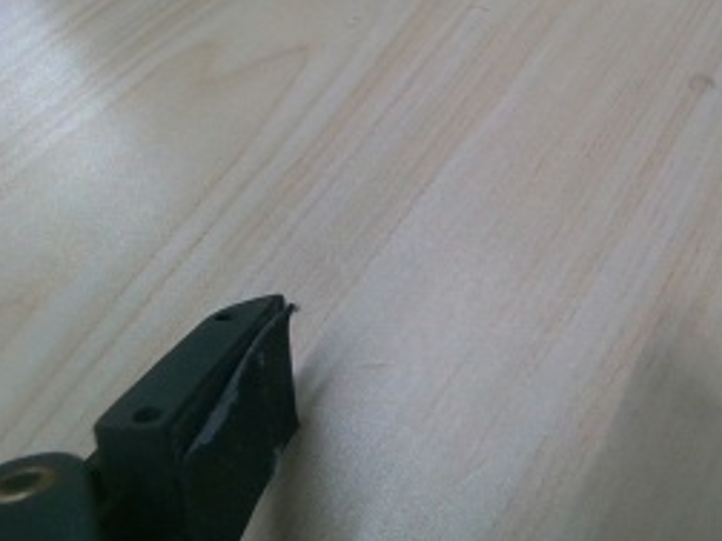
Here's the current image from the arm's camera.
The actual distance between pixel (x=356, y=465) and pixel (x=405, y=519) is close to 1.2cm.
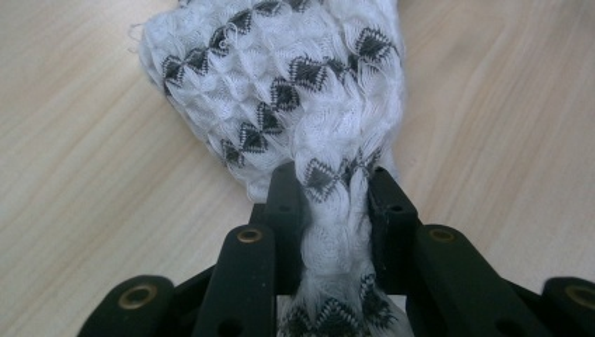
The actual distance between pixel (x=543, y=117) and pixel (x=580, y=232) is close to 5.4cm.
